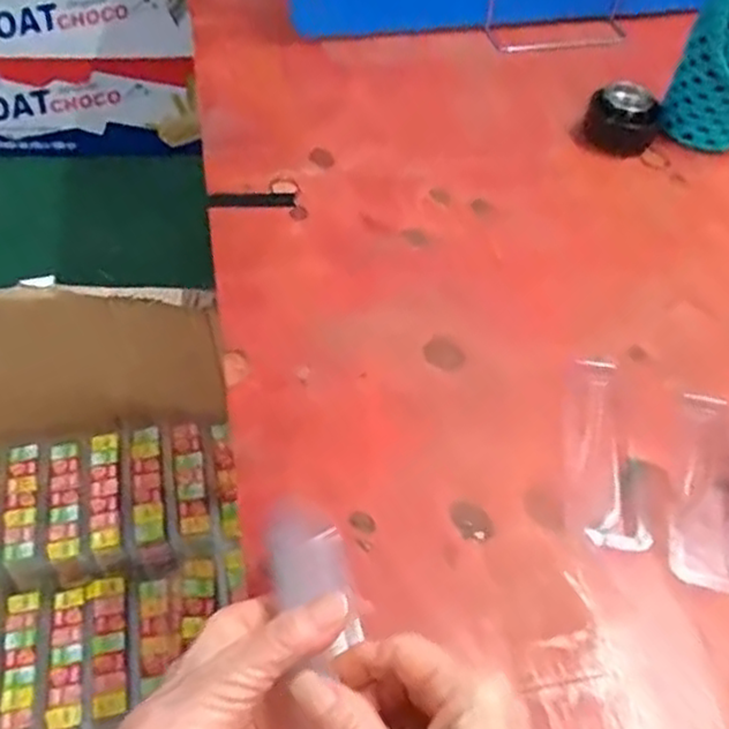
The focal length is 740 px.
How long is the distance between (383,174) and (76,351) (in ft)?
1.06

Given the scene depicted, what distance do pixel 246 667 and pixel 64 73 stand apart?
1.64m

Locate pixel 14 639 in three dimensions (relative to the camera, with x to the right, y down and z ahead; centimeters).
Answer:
(-30.3, 23.8, 64.4)

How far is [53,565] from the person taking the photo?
66.1cm

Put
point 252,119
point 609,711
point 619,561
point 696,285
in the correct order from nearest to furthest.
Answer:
point 609,711, point 619,561, point 696,285, point 252,119

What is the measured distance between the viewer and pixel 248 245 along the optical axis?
1.845ft

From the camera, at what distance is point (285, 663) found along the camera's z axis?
0.30m

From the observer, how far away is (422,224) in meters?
0.59

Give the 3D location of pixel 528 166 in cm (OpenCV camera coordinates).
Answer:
(14.6, -17.6, 66.0)

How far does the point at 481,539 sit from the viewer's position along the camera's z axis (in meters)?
0.42

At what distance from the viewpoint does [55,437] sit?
2.531 feet

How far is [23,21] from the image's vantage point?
165.8 cm

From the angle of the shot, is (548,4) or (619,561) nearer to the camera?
(619,561)

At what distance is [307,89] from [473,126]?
16.2 cm

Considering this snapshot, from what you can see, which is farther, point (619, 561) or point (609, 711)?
point (619, 561)

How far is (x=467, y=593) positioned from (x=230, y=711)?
151mm

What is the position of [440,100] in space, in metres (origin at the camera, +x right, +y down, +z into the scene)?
(0.075, -0.261, 0.736)

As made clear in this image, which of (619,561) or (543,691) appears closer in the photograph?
(543,691)

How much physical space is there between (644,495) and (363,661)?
21.4 cm

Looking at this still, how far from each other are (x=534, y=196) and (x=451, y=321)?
175 mm

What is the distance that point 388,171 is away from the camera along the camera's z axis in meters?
0.63

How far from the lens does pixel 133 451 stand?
710mm

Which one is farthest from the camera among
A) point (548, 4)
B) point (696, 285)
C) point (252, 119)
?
point (548, 4)
